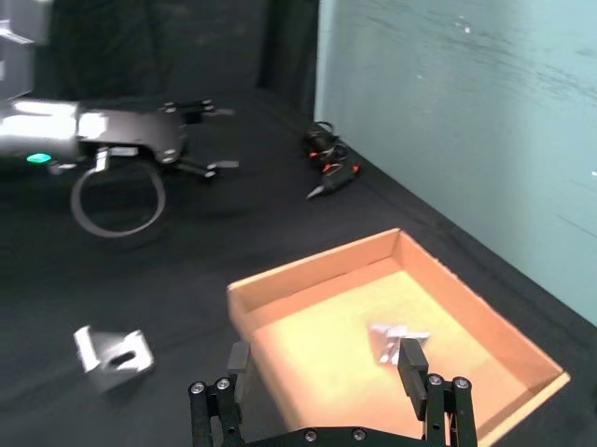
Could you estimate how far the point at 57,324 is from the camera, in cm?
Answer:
31.5
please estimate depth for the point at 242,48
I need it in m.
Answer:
0.879
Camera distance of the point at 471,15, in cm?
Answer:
67.4
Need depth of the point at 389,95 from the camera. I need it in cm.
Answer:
89.5
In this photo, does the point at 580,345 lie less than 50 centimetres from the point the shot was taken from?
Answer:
Yes
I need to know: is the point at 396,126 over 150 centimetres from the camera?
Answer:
No
